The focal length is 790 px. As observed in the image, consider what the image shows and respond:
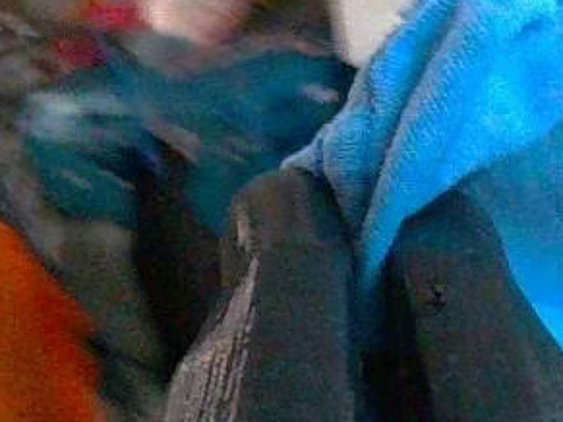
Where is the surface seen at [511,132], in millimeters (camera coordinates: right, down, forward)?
(26, -9, 87)

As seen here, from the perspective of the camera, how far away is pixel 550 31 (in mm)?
87

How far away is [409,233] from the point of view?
0.077m

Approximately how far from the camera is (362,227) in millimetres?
80

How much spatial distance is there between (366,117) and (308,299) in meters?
0.026

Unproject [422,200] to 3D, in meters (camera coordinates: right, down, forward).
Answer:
(0.014, -0.001, 0.079)

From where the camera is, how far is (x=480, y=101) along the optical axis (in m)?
0.082

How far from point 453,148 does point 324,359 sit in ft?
0.097

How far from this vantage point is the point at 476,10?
8.1 centimetres

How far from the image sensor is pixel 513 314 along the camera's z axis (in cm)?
6.8

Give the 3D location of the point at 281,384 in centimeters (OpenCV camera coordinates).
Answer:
(0.0, 1.3, 6.1)

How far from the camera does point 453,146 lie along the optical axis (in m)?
0.081

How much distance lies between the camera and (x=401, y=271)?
72 millimetres

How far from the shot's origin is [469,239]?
75mm
